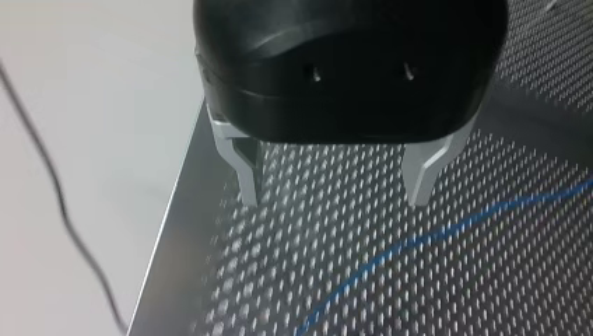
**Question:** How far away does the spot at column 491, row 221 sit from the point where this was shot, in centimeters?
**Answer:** 54.9 cm.

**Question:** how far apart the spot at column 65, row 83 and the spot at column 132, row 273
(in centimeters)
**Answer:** 22.0 cm.

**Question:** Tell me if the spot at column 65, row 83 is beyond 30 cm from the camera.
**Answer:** Yes.

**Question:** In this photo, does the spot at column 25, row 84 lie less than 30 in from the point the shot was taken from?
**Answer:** Yes.

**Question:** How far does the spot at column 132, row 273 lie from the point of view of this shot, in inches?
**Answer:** 15.2 in.

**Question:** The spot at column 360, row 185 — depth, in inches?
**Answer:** 20.0 in.

